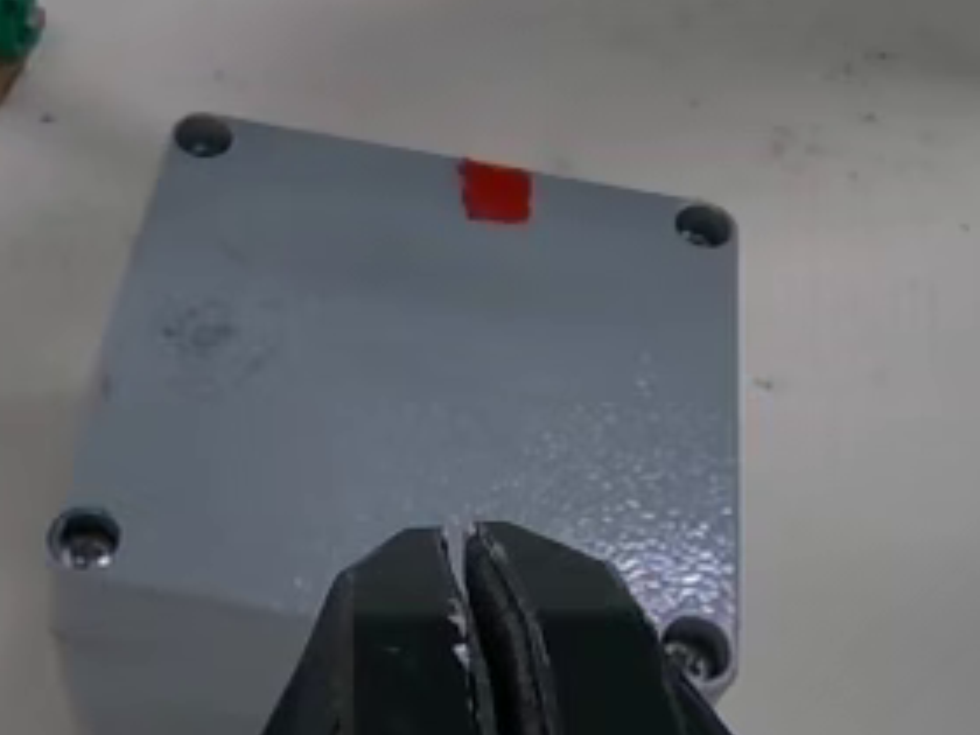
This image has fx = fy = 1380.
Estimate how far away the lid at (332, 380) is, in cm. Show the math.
Actual size ≈ 7.5 cm
Endpoints: (107, 343), (736, 447)
Size in the image = √((736 − 107)² + (447 − 343)²) = 638 px
Depth = focal length × actual size / size in the image = 1380 × 7.5 / 638 = 16.2 cm
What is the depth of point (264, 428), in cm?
15.6
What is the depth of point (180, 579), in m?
0.14
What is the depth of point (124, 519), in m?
0.15
